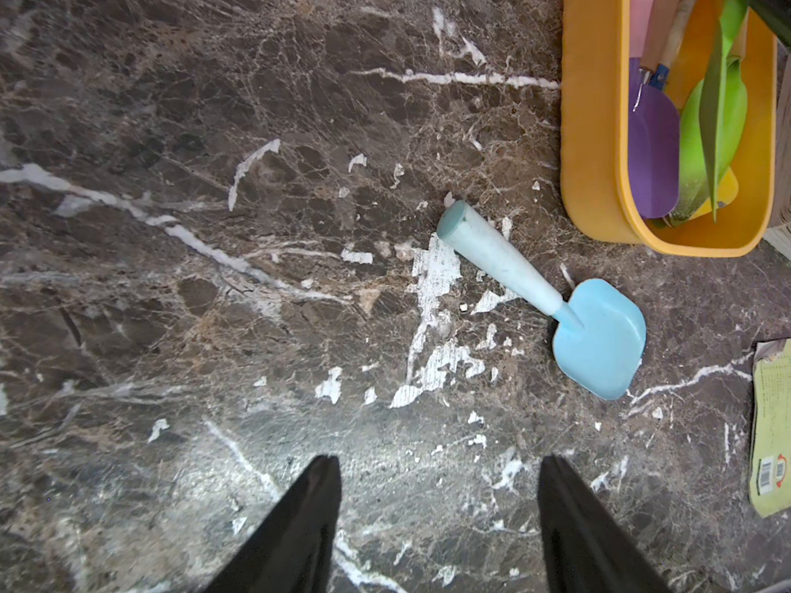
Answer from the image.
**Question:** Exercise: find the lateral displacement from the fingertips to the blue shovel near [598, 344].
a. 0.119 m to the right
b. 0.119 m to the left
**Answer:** a

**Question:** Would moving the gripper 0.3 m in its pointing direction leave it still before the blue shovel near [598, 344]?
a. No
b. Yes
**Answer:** a

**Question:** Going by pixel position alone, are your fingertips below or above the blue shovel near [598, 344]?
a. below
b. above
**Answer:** a

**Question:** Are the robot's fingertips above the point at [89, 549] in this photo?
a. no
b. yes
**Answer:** b

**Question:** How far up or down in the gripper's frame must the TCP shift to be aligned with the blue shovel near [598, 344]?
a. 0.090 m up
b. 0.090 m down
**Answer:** b

